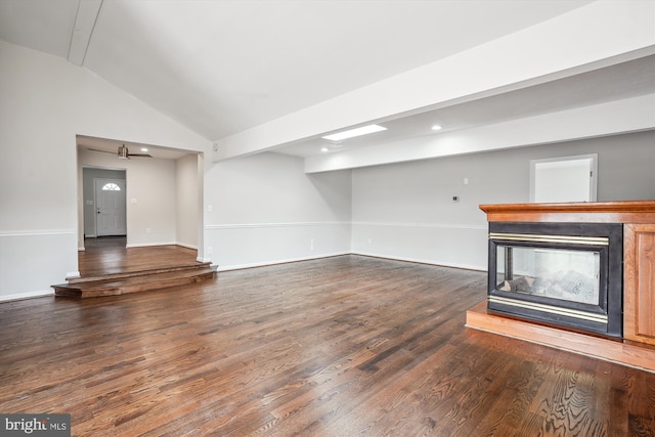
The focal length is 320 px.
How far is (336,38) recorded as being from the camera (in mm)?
2779

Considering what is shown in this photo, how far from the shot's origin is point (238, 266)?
6.22 m

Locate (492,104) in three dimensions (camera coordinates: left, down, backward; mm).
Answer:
(-1993, -1370, -3803)

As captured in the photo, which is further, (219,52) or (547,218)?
(219,52)

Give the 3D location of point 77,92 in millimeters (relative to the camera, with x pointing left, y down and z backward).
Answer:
(3511, -1766, -4426)

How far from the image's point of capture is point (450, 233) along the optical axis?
6426 mm

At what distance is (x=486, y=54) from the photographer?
2.44 m

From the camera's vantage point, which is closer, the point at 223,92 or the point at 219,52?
the point at 219,52

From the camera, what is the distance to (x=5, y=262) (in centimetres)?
400

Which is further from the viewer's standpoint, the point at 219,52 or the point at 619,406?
the point at 219,52

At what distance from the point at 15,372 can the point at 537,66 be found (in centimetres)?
426

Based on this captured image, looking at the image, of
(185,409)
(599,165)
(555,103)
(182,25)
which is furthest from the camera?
(599,165)

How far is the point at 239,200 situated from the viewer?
6.25 m

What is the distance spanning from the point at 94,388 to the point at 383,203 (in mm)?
6530

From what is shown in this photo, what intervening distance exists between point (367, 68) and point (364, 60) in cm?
9

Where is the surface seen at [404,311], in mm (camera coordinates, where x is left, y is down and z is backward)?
(-884, 1066, -3609)

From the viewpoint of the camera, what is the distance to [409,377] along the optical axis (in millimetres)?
2180

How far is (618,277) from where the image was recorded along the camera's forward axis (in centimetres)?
249

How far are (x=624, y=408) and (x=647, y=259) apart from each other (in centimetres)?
120

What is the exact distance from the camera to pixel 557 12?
2090mm

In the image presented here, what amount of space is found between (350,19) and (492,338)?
3026 mm

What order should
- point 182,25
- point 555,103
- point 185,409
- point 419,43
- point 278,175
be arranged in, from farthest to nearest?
point 278,175 → point 555,103 → point 182,25 → point 419,43 → point 185,409

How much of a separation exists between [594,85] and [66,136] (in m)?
6.46
